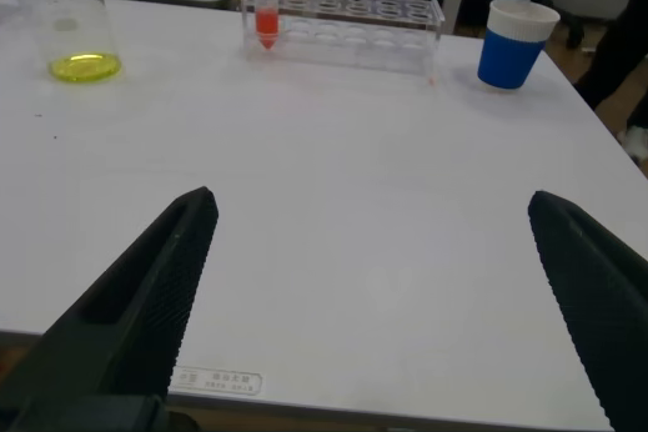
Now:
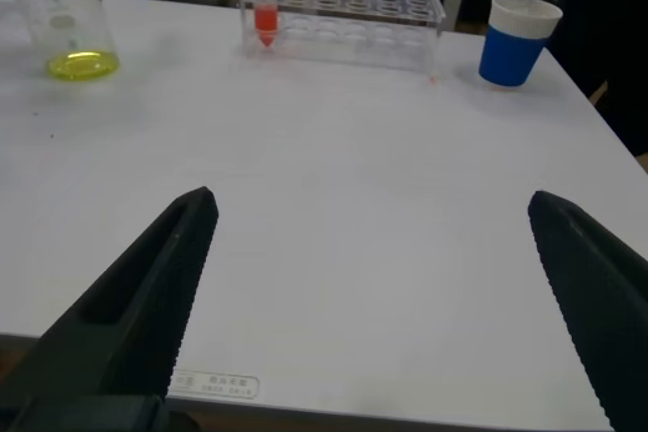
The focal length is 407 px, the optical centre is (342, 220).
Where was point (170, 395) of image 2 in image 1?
[172, 392]
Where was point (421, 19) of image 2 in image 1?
[420, 22]
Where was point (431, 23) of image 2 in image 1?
[430, 26]
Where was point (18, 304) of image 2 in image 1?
[22, 302]
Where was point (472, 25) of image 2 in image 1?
[470, 28]
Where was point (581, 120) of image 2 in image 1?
[578, 122]
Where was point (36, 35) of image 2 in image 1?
[40, 38]
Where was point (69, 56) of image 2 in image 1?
[71, 58]
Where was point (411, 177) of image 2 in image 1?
[410, 178]
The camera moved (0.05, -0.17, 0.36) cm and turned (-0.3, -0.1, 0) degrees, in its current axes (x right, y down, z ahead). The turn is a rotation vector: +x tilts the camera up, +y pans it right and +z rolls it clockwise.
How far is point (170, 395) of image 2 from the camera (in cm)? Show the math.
Same point in image 1: (172, 392)
Lens distortion: small
Without the rotation = (172, 392) rotated by (0.3, 0.1, 0) degrees = (173, 389)
Parallax in y = 389 - 395 = -6 px, too small to triangulate
Estimated depth ~ 21.1 cm
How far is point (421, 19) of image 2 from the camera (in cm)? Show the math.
Same point in image 1: (420, 22)
Lens distortion: small
Without the rotation = (420, 22) rotated by (0.3, 0.1, 0) degrees = (421, 19)
Parallax in x = 421 - 421 = 0 px, too small to triangulate
Estimated depth ~ 49.8 cm
